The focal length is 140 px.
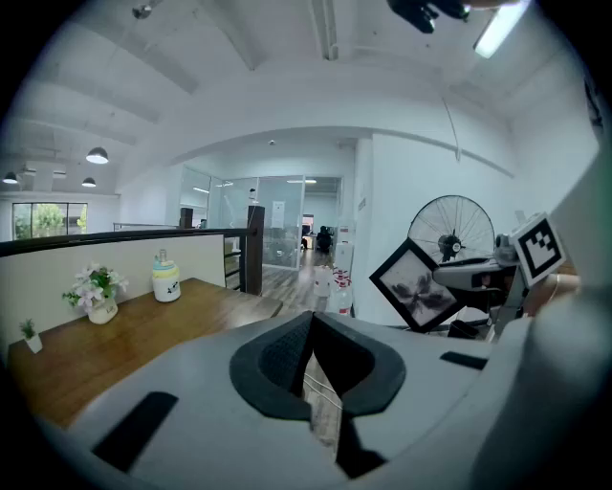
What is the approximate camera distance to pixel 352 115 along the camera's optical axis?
119.1 cm

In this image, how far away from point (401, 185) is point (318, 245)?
134.13 inches

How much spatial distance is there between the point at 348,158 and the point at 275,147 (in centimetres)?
182.9

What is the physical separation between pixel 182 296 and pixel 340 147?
12.238 ft

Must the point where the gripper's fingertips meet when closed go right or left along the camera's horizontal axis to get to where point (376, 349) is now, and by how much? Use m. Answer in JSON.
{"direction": "right", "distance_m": 0.024}

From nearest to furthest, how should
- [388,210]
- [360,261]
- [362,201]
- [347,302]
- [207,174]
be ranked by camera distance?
1. [388,210]
2. [347,302]
3. [360,261]
4. [362,201]
5. [207,174]

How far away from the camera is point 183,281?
640mm

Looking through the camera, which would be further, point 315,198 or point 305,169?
point 315,198

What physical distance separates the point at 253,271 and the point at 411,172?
199.0 centimetres

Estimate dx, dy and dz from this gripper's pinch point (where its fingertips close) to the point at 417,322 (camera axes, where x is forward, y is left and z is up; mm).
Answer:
(98, -190, -92)

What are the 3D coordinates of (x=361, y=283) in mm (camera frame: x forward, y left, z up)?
(1520, -584, -458)

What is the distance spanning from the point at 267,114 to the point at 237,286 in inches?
80.09

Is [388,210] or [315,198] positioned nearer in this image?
[388,210]

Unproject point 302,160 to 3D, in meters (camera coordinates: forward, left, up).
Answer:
(3.195, 0.164, 1.985)

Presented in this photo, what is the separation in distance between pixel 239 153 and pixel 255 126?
2.615m

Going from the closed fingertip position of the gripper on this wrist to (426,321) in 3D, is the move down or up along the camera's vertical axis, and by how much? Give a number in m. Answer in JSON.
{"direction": "down", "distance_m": 0.088}

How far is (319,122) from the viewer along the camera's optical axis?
126.7cm

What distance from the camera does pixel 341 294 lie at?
1503 mm

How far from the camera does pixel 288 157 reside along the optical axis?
323.5 cm

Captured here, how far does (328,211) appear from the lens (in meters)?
4.295

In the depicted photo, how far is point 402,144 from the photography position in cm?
114.4

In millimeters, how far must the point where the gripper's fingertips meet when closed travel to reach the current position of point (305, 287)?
2569

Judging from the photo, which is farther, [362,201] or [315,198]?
[315,198]

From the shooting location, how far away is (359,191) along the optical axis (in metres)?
2.219

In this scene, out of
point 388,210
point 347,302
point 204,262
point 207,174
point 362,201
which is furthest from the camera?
point 207,174

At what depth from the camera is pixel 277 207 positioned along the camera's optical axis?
3.566 metres

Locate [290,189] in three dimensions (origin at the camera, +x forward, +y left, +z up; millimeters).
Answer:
(3483, 482, 1325)
